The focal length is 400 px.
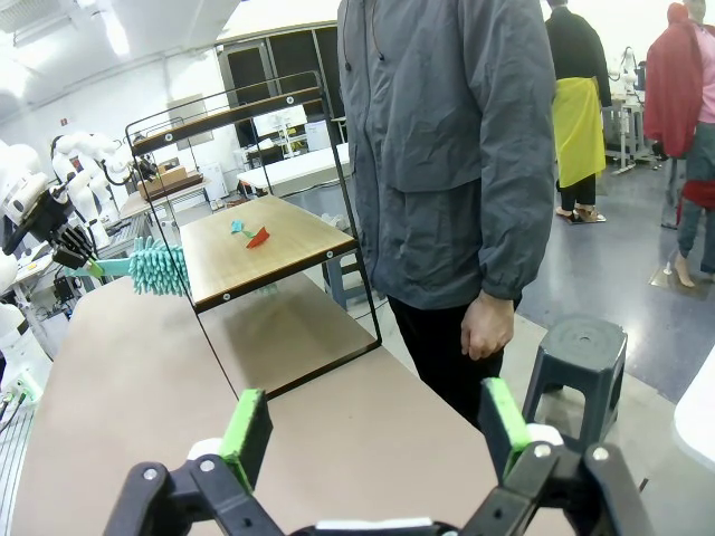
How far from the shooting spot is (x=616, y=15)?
120.84 inches

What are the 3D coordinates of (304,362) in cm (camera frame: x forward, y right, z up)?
(55.5, -7.6, -11.8)

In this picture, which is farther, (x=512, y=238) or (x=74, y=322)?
(x=74, y=322)

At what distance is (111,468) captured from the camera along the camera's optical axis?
0.41 metres

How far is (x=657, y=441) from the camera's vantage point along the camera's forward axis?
101.0 centimetres

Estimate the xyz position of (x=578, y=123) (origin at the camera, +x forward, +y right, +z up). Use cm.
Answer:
(226.4, 146.3, 103.7)

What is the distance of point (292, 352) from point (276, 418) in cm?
13.3

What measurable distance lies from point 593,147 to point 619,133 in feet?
6.54

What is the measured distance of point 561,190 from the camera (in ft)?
9.12

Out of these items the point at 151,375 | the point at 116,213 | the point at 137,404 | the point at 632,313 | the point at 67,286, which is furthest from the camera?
the point at 116,213

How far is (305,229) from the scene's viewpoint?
555mm

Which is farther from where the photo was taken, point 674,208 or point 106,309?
point 674,208

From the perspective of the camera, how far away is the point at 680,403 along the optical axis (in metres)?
0.32

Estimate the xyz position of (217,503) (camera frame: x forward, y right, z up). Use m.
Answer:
(0.080, -0.033, -0.053)

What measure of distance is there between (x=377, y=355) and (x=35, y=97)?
636.1 centimetres

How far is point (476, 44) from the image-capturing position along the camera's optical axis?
0.43m

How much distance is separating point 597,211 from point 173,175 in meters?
3.11

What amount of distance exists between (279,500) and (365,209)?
0.53m

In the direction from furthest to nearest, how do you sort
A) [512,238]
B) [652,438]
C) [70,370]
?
[652,438] > [70,370] > [512,238]

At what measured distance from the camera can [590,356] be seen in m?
1.00

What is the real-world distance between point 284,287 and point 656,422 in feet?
4.35

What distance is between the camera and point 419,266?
634 millimetres
